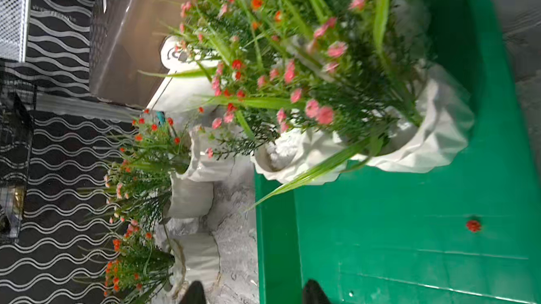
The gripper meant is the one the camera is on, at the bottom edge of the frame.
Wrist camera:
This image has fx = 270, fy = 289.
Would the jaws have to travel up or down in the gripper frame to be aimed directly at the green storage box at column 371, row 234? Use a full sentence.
In the gripper's own frame, pointing straight at the green storage box at column 371, row 234 requires the gripper to move down.
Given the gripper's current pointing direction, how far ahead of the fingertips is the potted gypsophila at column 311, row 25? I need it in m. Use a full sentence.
The approach-axis offset between the TCP and the potted gypsophila at column 311, row 25 is 0.133 metres.
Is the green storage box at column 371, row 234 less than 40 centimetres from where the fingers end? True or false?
True
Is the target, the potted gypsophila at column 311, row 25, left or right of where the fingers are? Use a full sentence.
To bring the tool in line with the potted gypsophila at column 311, row 25, nudge it right.
